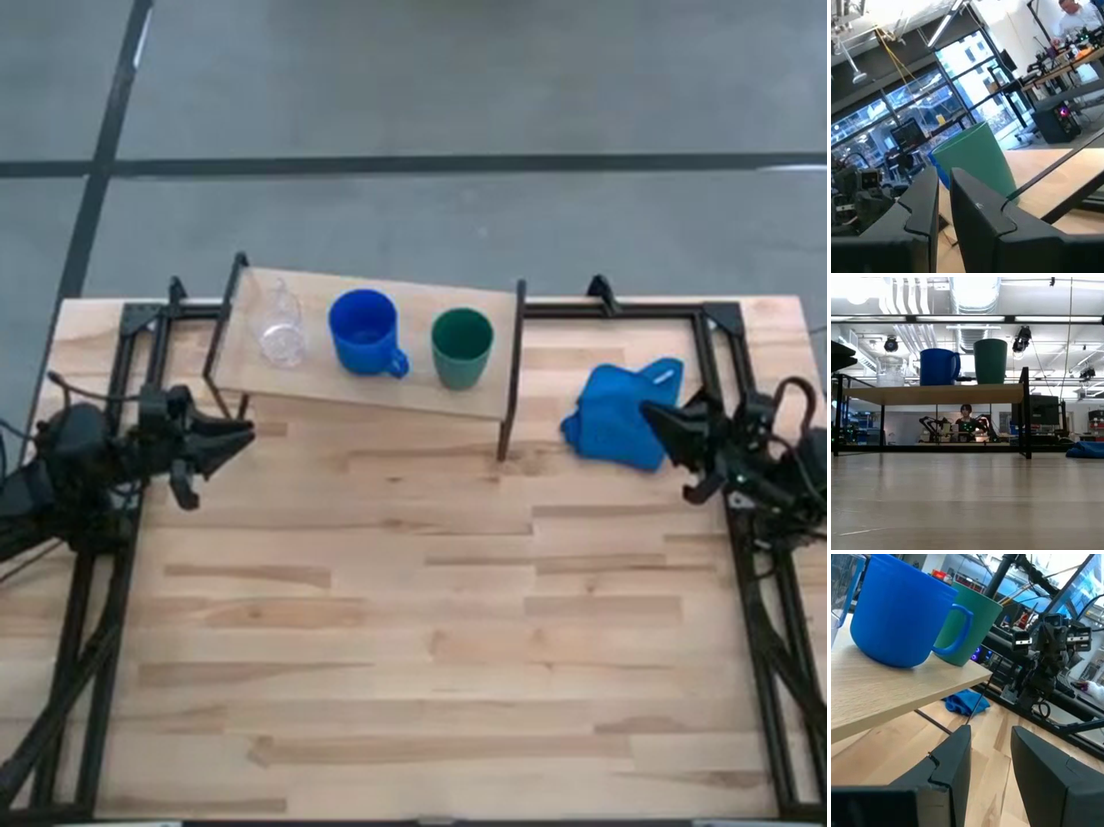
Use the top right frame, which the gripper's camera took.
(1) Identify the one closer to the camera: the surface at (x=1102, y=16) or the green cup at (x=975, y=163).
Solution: green cup at (x=975, y=163)
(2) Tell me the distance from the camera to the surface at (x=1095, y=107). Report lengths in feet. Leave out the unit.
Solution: 13.1
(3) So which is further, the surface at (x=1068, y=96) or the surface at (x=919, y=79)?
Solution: surface at (x=919, y=79)
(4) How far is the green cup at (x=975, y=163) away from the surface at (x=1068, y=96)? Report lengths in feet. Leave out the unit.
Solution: 11.8
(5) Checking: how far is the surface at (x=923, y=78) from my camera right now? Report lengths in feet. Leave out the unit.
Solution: 14.5
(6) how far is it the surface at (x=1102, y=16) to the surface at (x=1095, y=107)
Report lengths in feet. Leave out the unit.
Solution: 3.8
